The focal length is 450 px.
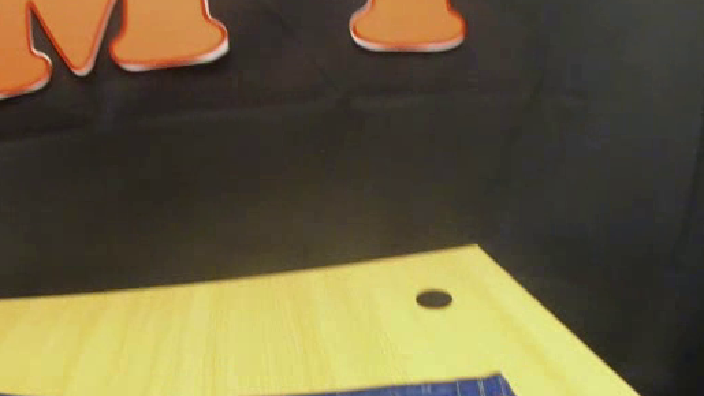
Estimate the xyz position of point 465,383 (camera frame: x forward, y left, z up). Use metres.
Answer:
(0.434, -0.125, -0.232)

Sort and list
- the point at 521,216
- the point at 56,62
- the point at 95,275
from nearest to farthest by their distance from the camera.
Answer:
the point at 56,62
the point at 95,275
the point at 521,216

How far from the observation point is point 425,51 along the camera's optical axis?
585 mm

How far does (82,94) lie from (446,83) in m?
0.517

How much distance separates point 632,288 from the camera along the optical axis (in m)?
0.766

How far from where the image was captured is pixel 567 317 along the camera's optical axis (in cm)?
83.0

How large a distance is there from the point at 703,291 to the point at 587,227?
0.966ft

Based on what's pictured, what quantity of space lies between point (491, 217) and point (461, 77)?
0.310 m

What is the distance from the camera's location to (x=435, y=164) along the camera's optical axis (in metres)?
0.691

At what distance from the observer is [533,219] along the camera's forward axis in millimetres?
785

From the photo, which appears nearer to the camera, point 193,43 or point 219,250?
point 193,43

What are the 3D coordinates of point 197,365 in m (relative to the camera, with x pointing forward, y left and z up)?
(0.491, 0.198, -0.236)

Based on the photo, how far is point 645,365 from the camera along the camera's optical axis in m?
0.754

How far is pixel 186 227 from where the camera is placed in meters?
0.644

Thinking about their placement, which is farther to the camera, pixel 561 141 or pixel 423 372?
pixel 561 141

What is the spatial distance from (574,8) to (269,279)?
2.383 ft

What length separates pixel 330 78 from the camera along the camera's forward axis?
1.889ft

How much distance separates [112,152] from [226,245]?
245mm

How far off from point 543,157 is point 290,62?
47.3cm

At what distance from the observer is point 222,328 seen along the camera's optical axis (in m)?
0.573

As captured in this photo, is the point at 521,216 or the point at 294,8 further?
the point at 521,216

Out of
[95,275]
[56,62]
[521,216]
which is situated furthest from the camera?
[521,216]

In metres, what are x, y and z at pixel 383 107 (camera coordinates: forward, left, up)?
(0.617, -0.044, 0.149)
